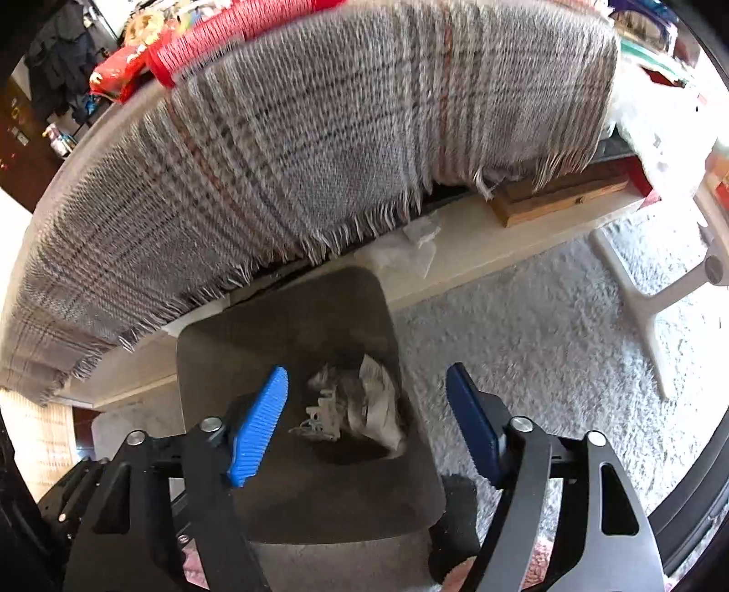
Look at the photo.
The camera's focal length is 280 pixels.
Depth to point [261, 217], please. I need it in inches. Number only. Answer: 5.8
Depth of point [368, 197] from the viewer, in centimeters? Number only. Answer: 16.4
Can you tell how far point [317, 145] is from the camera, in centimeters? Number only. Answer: 11.9
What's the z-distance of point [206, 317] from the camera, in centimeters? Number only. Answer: 21.9
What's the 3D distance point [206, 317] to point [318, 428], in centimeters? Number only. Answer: 13.8
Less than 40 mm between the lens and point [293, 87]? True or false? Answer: False.
